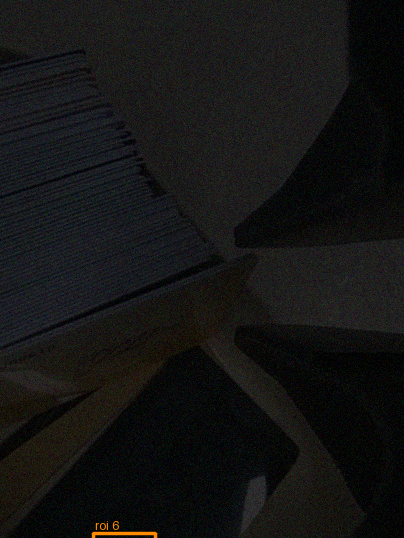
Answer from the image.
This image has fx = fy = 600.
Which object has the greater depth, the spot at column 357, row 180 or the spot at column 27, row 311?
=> The spot at column 27, row 311
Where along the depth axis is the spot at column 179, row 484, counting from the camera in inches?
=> 7.2 in
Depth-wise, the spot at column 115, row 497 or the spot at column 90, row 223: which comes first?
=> The spot at column 90, row 223
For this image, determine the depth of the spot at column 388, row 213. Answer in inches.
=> 3.3 in
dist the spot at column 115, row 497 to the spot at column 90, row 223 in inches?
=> 3.4 in
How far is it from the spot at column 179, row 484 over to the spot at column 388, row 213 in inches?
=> 5.0 in
